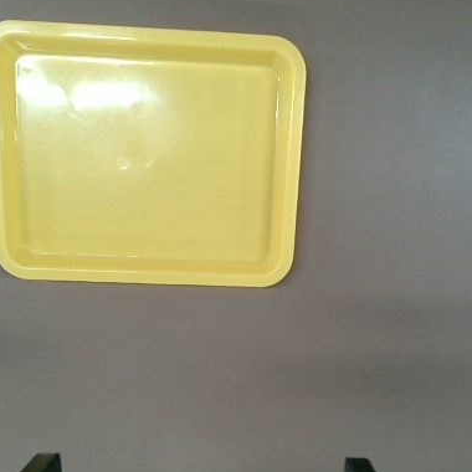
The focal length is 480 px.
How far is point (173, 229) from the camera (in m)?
0.56
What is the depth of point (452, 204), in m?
0.57
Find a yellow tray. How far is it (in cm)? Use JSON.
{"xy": [143, 153], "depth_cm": 54.0}
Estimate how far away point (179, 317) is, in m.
0.58
